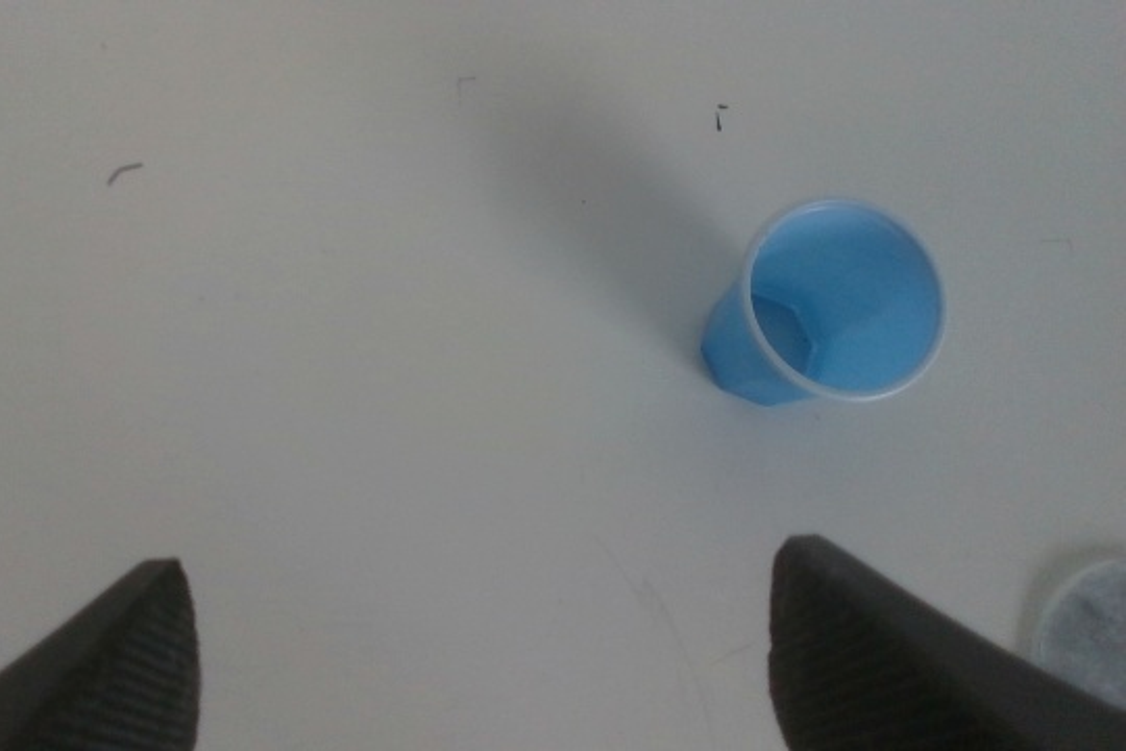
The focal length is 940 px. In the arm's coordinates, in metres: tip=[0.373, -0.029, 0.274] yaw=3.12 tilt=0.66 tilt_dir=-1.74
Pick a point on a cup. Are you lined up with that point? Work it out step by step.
Cup: pixel (828, 307)
Going straight down, the gripper lands at: (412, 632)
Offset right in the picture ≈ 0.166 m
Offset up in the picture ≈ 0.116 m
Picture right, in the arm's axes = (cos(yaw), sin(yaw)) = (cos(3.12), sin(3.12)) = (-1.000, 0.022)
Picture up, in the arm's axes = (-sin(yaw), cos(yaw)) = (-0.022, -1.000)
Move = offset right * picture right + offset up * picture up = 0.166 * (-1.000, 0.022) + 0.116 * (-0.022, -1.000) = (-0.169, -0.112) m
Target = tip + move = (0.373, -0.029) + (-0.169, -0.112) = (0.204, -0.141) m
Distance to move = sqrt((-0.169)^2 + (-0.112)^2) = 0.203 m
Lined up (within 0.02 m)? 0.203 >= 0.02, so no
